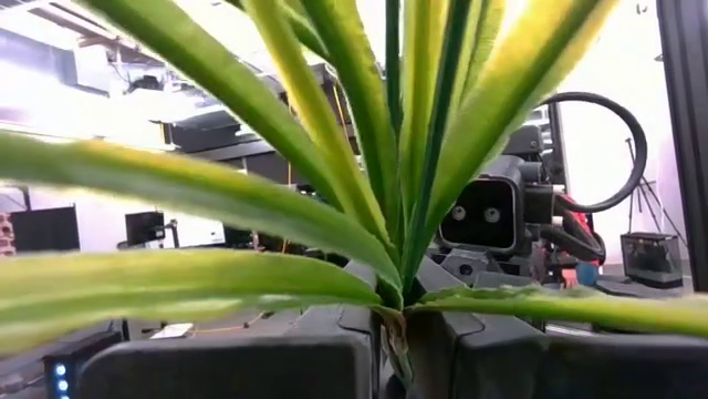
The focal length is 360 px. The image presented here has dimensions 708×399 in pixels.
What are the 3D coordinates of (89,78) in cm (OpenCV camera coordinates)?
(-218.4, -101.4, 287.9)

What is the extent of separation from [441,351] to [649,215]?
4933 millimetres

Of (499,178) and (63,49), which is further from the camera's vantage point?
(63,49)

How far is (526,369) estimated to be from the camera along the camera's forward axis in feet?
0.124

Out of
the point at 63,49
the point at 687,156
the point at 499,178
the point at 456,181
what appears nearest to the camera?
the point at 456,181

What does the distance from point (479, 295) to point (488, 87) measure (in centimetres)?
4.5

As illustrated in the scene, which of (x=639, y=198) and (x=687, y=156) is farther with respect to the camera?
(x=639, y=198)

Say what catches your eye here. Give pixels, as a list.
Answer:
- green stem [389,321]

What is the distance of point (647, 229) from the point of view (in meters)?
3.804

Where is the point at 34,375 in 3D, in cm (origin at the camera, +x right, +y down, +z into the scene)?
(-243.6, 129.6, 268.1)

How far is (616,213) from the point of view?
4.039 m

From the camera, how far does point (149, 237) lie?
11.948ft

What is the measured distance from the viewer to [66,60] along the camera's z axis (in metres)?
2.880

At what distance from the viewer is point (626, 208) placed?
399.6 cm

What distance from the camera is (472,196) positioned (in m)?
0.203

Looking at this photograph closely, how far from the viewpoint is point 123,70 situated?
308.8cm

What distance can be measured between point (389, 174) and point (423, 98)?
0.020 metres

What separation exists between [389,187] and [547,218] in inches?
5.62
